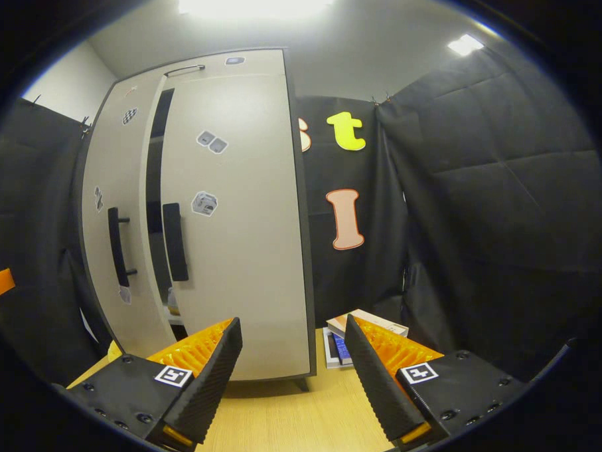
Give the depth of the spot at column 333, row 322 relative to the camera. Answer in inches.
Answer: Around 28.2 inches
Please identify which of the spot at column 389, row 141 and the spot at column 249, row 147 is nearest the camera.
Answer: The spot at column 249, row 147
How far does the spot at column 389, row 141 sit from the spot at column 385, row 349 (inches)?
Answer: Around 45.8 inches
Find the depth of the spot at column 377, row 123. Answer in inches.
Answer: Around 40.5 inches
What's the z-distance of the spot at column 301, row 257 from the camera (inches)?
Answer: Around 14.6 inches
